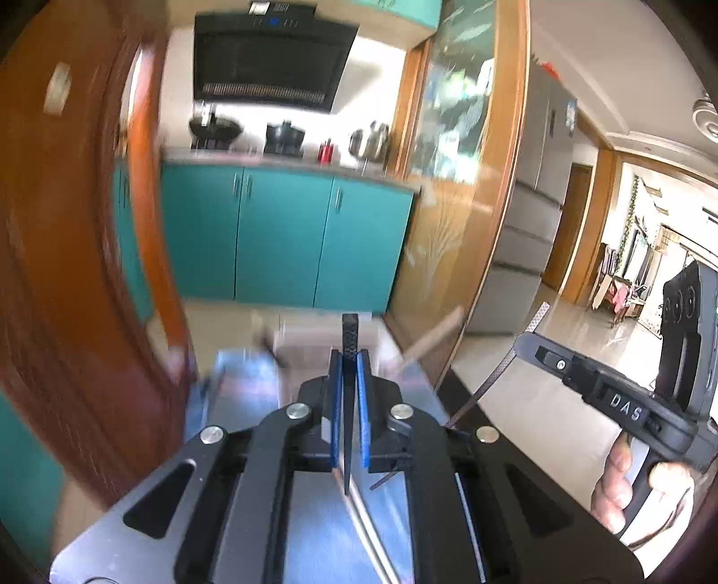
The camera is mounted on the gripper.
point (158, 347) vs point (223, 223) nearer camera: Point (158, 347).
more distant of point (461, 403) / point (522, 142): Point (461, 403).
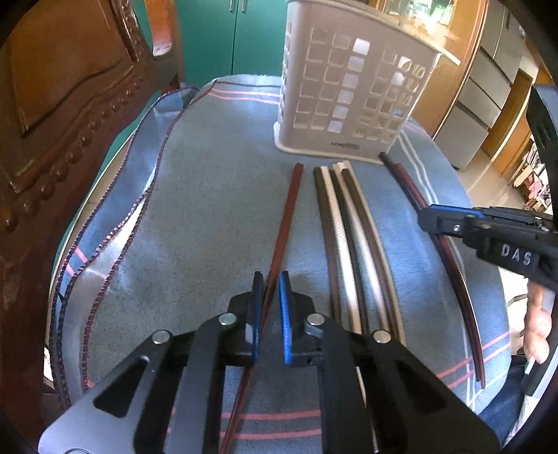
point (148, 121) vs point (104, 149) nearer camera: Point (104, 149).
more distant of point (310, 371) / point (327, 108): Point (327, 108).
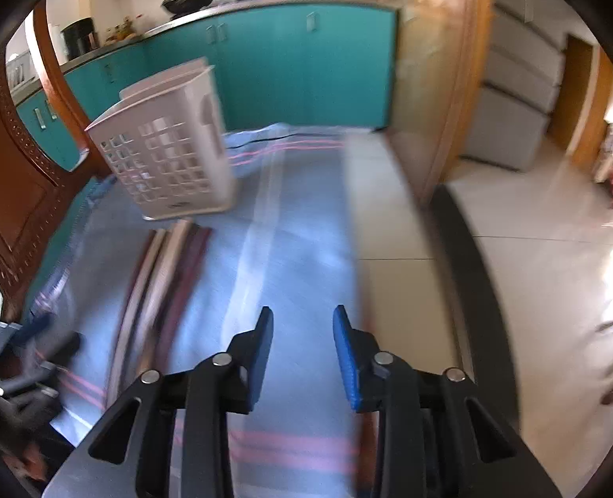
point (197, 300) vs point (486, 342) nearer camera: Point (197, 300).
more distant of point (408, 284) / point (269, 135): Point (408, 284).
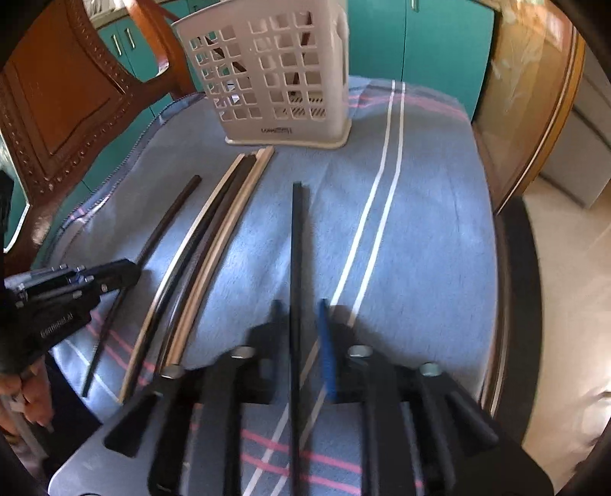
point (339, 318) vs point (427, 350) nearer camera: Point (427, 350).
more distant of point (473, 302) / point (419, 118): Point (419, 118).
